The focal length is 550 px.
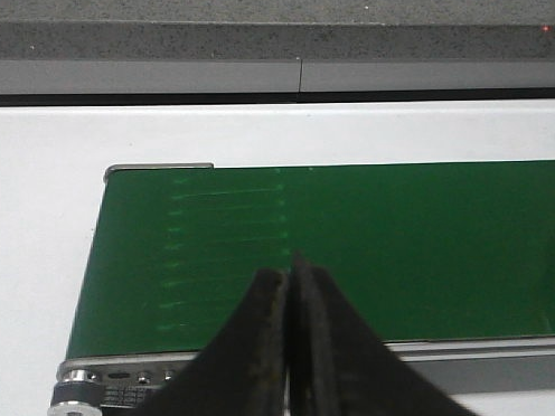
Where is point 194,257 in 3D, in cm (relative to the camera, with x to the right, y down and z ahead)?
(-5.3, 3.2, 35.5)

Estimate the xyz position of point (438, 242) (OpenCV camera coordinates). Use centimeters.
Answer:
(10.8, 2.3, 36.8)

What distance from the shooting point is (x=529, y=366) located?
38.0 centimetres

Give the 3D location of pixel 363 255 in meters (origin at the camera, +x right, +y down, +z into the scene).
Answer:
(0.056, 0.031, 0.359)

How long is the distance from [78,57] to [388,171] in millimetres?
321

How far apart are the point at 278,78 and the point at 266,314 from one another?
1.625 ft

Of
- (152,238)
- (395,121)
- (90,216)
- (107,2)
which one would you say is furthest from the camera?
(395,121)

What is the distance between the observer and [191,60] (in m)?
0.541

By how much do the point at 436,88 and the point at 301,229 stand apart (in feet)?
1.012

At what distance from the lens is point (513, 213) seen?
0.387m

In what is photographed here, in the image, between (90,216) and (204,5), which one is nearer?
(90,216)

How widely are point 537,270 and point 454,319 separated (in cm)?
7.2

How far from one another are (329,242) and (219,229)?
0.243 feet

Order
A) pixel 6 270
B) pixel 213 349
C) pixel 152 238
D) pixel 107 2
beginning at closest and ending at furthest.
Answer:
pixel 213 349 < pixel 152 238 < pixel 6 270 < pixel 107 2

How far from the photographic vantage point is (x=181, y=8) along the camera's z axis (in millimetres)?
519

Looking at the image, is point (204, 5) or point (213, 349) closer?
point (213, 349)

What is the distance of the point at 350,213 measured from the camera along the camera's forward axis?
38.4 centimetres

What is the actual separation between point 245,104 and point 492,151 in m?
0.254

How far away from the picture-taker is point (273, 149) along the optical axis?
0.530 m

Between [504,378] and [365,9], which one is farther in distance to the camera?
[365,9]

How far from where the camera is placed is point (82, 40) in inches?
20.22

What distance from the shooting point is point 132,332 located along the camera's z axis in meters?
0.319

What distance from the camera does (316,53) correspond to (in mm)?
538
